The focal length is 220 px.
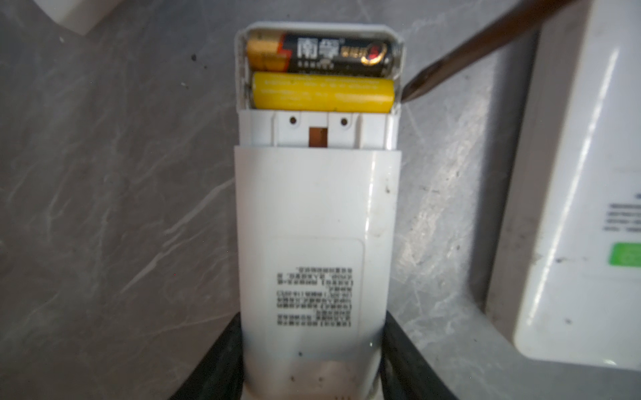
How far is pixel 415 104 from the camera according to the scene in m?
0.078

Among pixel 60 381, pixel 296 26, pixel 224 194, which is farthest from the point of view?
pixel 60 381

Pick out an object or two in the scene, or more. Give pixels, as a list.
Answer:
- remote (317,207)

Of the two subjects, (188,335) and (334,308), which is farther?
(188,335)

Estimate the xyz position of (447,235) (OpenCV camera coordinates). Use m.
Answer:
(0.052, 0.014, 0.086)

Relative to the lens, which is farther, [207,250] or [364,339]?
[207,250]

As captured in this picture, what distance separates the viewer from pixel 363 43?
66 mm

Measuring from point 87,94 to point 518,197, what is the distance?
16.5cm

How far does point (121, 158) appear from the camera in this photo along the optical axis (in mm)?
95

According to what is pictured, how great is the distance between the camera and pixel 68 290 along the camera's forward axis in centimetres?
11.3

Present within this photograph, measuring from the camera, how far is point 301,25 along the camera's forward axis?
0.068 meters

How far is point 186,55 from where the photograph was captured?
8.4cm

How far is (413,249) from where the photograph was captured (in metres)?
0.088

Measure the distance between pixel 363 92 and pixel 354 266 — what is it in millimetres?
51

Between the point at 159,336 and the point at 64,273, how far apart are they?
5.5 cm

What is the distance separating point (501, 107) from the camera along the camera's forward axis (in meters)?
0.075

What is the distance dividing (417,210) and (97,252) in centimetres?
14.5

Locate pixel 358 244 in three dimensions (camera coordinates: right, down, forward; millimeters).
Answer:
(14, 14, 71)
